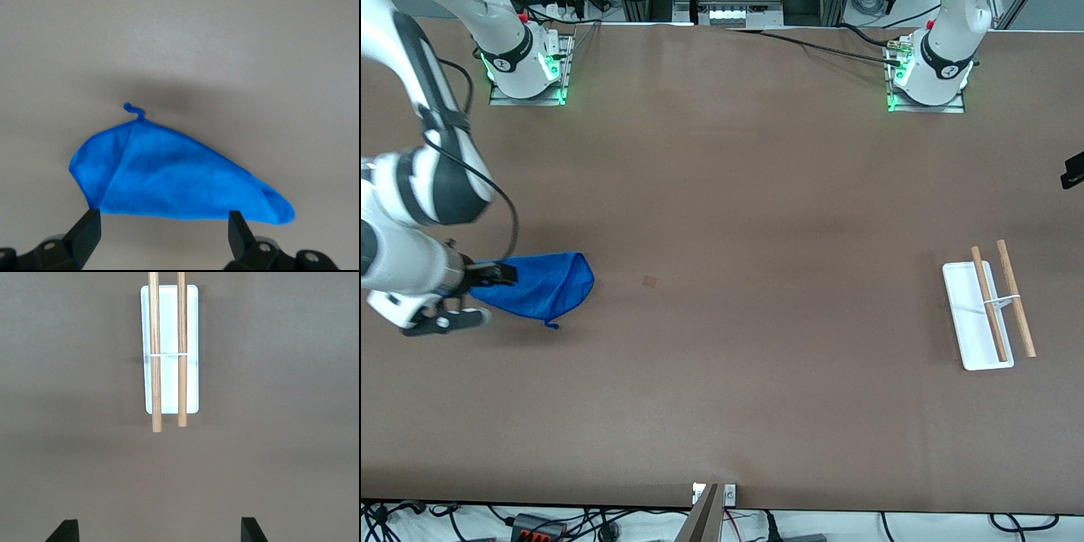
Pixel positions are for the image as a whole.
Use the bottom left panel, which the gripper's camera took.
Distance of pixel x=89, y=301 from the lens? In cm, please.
51.6 cm
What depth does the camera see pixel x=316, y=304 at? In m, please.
0.515 m
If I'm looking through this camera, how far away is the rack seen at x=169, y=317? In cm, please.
49.9 cm
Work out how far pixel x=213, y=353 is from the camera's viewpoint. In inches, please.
21.0 in
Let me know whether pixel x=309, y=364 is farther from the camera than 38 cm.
Yes
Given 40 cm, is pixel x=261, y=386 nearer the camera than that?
No
